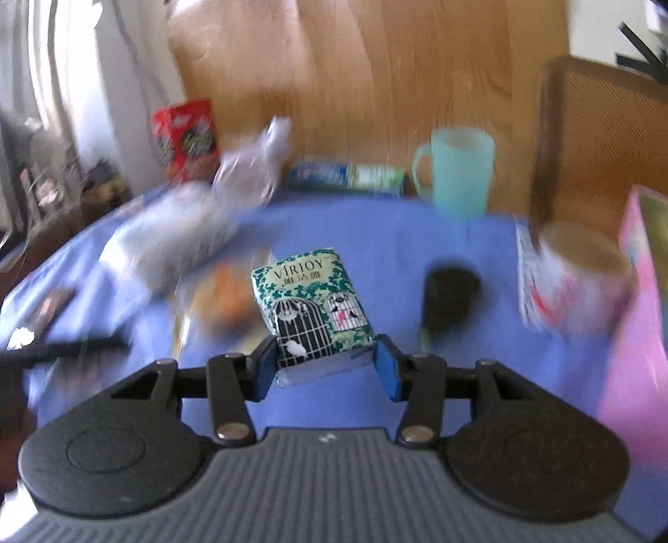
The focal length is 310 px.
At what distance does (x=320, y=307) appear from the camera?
0.458 feet

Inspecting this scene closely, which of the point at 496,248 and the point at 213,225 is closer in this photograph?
the point at 496,248

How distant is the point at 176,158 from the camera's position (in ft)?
1.50

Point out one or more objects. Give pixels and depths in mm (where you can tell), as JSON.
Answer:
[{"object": "clear bag", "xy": [255, 167]}, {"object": "blue tablecloth", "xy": [376, 234], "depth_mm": 350}, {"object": "green-and-white Virjoy tissue pack", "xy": [311, 303], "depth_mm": 141}, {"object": "teal cup", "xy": [457, 175], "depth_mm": 341}, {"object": "toothpaste box", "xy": [347, 175], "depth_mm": 469}]

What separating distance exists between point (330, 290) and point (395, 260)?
0.17m

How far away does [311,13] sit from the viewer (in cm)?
38.3

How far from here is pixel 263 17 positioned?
0.42 metres

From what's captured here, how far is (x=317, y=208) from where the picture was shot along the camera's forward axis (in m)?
0.44

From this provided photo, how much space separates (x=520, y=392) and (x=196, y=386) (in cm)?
9.2

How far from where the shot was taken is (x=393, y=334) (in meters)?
0.22

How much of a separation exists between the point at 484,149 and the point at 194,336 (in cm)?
36.9

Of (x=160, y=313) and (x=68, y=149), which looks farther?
(x=68, y=149)

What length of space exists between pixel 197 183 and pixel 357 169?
0.27m

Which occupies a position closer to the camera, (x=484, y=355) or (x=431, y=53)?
(x=484, y=355)

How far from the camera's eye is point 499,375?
3.01 inches

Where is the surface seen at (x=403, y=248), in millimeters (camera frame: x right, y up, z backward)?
(82, 20, -317)

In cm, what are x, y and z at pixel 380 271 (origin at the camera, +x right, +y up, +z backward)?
(5.2, -0.3, -28.8)

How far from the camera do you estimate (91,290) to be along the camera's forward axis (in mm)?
331
